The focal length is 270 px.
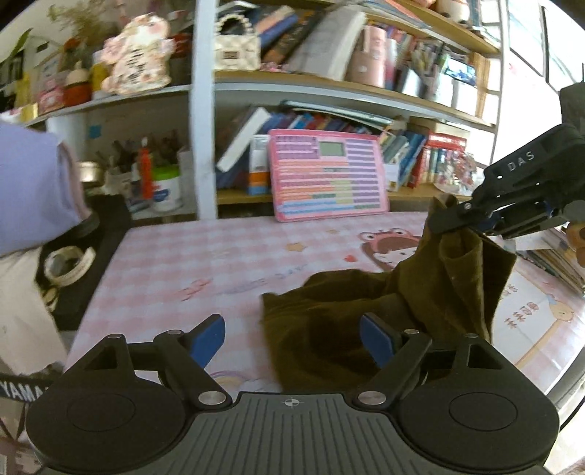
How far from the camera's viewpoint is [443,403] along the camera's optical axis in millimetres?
51

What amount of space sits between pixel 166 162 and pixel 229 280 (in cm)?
46.2

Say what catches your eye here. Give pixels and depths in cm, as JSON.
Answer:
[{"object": "pink toy tablet", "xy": [327, 175], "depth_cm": 62.9}, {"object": "pink checked tablecloth", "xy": [190, 263], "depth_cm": 43.8}, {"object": "bookshelf", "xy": [203, 109], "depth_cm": 47.6}]

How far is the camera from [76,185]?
1.139 feet

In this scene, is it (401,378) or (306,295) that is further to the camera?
(306,295)

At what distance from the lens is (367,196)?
67.3 cm

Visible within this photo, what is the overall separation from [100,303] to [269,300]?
0.849ft

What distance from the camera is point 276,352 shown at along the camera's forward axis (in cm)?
23.6

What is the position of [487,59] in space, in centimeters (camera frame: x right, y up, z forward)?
(69.0, 68.4, 59.1)

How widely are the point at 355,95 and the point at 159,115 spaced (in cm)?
58.5

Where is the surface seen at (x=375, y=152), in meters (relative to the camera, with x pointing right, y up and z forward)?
(0.222, 0.267, 0.677)

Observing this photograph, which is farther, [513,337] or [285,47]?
[285,47]

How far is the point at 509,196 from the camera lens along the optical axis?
13.8 cm

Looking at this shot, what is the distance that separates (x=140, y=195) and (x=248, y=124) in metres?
0.352

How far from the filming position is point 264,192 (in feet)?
2.075

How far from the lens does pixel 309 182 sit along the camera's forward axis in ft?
2.018

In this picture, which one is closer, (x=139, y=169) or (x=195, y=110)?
(x=195, y=110)

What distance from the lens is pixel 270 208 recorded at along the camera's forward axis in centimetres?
67.3
